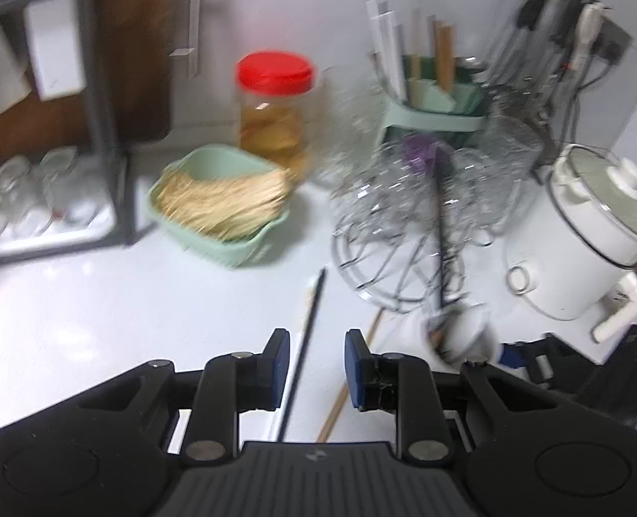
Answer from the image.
distant one of point (246,279), point (331,398):
Point (246,279)
point (265,29) depth:
0.41 m
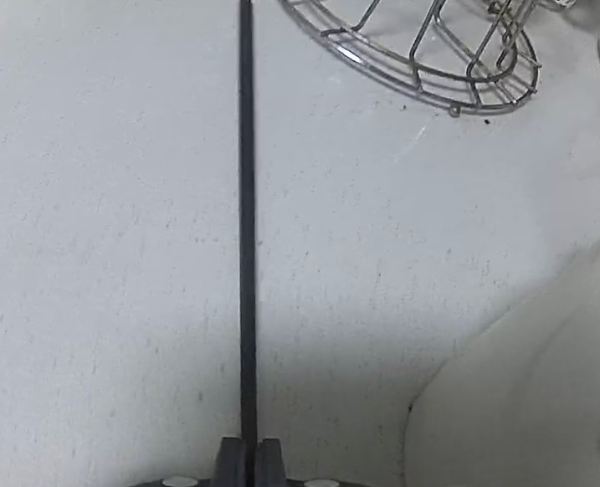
distant one of point (192,224), point (553,233):
Point (553,233)
point (349,242) depth:
0.24 m
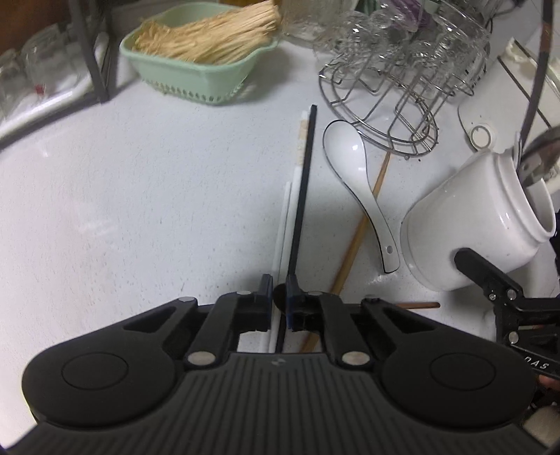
distant one of point (234,118), point (423,292):
Point (234,118)
point (363,53) depth:
0.22 m
